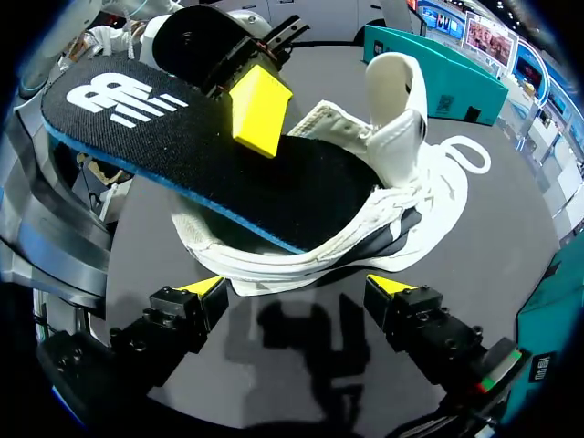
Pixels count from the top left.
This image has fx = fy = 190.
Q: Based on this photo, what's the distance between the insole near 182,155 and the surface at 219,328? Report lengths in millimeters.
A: 176 millimeters.
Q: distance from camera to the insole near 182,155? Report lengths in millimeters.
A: 56 millimeters.
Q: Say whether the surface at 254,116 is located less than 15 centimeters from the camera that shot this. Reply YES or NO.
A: YES.
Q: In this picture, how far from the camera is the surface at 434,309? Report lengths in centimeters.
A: 6.1 centimeters.
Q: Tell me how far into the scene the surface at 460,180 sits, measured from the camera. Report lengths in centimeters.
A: 14.6 centimeters.
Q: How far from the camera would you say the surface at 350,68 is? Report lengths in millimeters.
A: 431 millimeters.
